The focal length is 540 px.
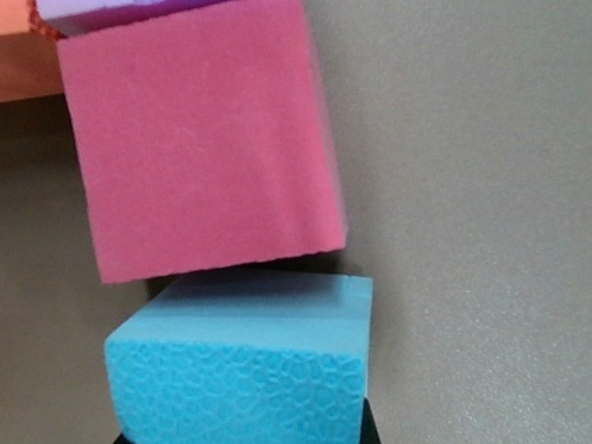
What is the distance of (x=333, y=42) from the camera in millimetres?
180

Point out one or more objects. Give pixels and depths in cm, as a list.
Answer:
- light blue block (245, 419): 11.5 cm

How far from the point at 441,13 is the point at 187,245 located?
0.379 ft

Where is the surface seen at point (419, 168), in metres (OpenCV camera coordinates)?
(0.041, -0.018, 0.179)

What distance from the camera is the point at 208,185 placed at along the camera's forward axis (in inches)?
4.90

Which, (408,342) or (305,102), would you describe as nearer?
(305,102)

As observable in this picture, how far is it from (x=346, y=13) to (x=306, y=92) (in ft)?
0.23

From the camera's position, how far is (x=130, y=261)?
127 millimetres

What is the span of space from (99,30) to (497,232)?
0.436 feet

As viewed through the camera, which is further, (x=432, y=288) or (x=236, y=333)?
(x=432, y=288)

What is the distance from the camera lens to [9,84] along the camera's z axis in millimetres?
172

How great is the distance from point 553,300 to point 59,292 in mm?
169

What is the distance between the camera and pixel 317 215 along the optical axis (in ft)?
0.40

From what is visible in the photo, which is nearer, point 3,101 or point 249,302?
point 249,302

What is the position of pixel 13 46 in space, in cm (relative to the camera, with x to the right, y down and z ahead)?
(-7.3, -4.5, 13.7)

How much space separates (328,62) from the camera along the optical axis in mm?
180

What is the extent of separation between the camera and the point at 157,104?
12.5 centimetres

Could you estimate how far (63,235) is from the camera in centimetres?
19.1
